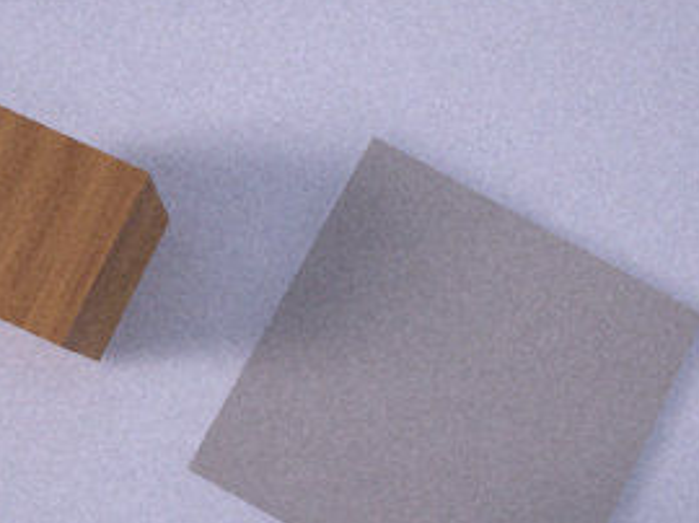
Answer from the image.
I'd like the distance from the camera to the tile at (449,392). [cm] Number only.

18.9

Is the block at (32,229) at less than 7cm from the camera?

no

What is the depth value of the spot at pixel (76,86)? [cm] Number only.

19.7

Estimate depth: the spot at pixel (6,3). [cm] Number only.

19.9

